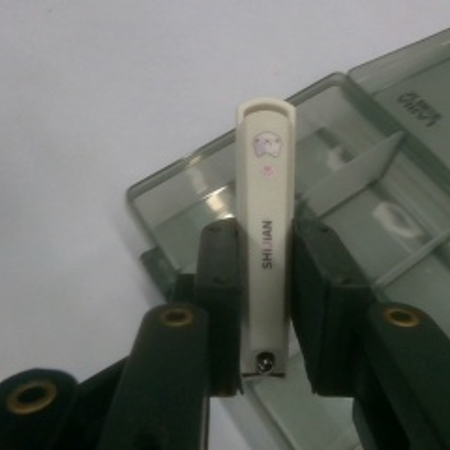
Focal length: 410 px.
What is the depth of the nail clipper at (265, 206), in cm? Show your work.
Actual size ≈ 6.3 cm
Edge pixels: (265, 98), (265, 375)
Size in the image = 375 - 98 = 277 px
Distance from the camera = focal length · actual size / size in the image = 410 · 6.3 / 277 = 9.3 cm
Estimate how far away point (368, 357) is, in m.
0.068
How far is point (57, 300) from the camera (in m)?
0.207
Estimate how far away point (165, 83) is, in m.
0.269
